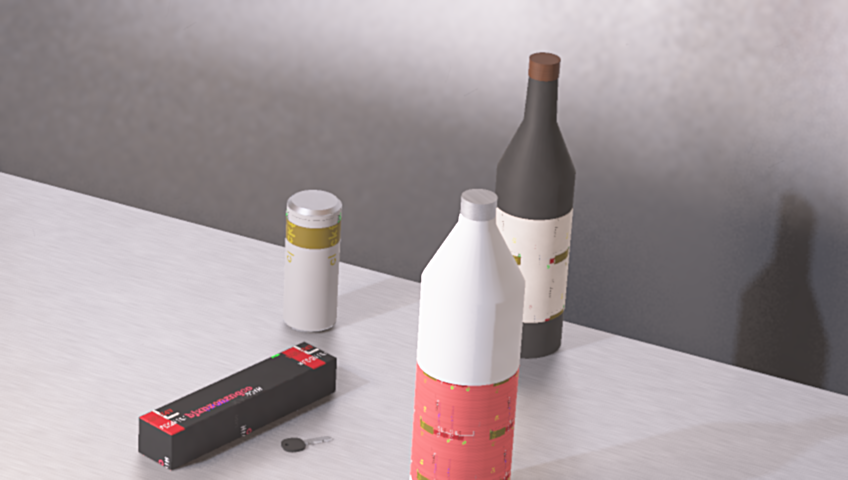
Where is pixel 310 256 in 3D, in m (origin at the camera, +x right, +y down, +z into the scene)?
(-0.110, 0.016, 2.796)

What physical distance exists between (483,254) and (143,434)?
1.290 feet

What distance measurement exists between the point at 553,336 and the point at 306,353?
0.840 feet

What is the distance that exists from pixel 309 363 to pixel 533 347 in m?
0.239

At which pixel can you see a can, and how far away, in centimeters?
(312, 261), 279.9 centimeters

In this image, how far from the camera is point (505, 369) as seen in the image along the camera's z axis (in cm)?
245.0

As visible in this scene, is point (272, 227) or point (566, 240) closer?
point (566, 240)

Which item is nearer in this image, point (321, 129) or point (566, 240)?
point (566, 240)

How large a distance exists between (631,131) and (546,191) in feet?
1.166

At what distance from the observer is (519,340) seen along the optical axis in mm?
2457

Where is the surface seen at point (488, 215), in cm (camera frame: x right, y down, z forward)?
(5.4, -2.0, 240.6)

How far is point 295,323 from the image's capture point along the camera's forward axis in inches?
111.53

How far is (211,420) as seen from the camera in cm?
260.8

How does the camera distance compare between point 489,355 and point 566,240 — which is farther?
point 566,240

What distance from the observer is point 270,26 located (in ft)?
10.548

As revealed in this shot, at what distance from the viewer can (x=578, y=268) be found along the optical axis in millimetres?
3163

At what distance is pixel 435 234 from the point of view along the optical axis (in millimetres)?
3227

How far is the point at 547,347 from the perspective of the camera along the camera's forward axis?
2817mm
